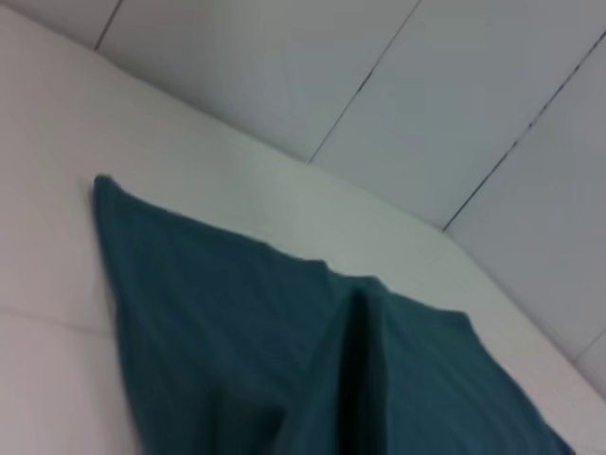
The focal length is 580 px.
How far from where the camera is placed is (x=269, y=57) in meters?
0.903

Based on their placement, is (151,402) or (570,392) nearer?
(151,402)

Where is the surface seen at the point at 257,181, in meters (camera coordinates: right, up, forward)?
(-0.054, 0.068, 0.780)

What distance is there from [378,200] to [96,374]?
33.08 inches

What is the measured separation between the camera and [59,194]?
0.463 m

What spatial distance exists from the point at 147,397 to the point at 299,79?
707mm

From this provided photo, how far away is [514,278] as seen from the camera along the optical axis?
42.74 inches

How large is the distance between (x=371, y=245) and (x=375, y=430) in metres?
0.563

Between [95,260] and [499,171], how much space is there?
0.952 m

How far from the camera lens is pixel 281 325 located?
18.82 inches

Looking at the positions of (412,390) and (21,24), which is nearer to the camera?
(412,390)

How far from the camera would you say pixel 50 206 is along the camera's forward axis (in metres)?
0.442

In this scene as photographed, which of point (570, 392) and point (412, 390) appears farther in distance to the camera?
point (570, 392)

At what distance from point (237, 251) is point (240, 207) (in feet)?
0.418

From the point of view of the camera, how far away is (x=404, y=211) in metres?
1.164

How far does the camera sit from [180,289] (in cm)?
43.5

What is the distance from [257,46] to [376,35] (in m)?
0.199

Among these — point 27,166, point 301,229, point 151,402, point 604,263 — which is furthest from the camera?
point 604,263

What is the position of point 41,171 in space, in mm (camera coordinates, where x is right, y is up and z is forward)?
(-209, 50, 476)

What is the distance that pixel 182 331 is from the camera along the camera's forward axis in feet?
1.301

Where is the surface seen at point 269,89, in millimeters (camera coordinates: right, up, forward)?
(-44, 229, 931)

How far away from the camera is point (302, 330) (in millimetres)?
492

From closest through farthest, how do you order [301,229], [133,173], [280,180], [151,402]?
1. [151,402]
2. [133,173]
3. [301,229]
4. [280,180]
